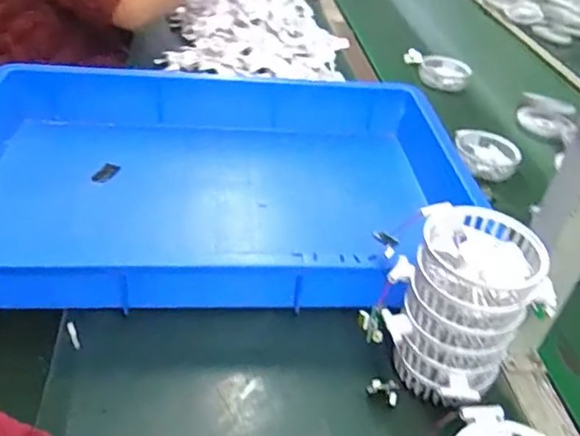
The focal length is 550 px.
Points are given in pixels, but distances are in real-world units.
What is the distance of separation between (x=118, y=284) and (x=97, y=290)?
22 millimetres

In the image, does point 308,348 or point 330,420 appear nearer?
point 330,420

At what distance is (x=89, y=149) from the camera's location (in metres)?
0.698

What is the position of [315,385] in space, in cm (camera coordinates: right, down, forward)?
(2.2, 14.5, 48.0)

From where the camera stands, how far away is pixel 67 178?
0.655 meters

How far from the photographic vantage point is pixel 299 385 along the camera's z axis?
480 millimetres

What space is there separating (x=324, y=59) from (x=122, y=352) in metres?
0.663

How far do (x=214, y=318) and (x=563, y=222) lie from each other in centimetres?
31.3

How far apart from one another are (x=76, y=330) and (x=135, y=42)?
65.7cm

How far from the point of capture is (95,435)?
17.08 inches

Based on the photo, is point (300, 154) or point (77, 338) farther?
point (300, 154)

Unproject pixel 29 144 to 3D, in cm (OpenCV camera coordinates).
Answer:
(-32.7, -9.2, 69.5)

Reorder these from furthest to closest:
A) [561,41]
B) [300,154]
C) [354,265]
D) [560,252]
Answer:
[561,41] > [300,154] > [354,265] > [560,252]

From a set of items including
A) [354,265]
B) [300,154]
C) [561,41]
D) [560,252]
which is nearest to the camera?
[560,252]

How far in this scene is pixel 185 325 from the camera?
515 mm

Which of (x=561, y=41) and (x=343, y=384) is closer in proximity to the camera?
(x=343, y=384)

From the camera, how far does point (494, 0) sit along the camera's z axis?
1363 millimetres

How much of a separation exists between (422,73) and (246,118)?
1.323ft

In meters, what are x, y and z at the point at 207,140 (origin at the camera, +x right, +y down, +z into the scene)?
(-0.112, -0.105, 0.749)

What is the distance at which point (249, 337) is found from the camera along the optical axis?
51.3 centimetres

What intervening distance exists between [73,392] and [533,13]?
4.093ft

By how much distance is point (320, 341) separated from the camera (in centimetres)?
51.2

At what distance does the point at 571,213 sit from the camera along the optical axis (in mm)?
422
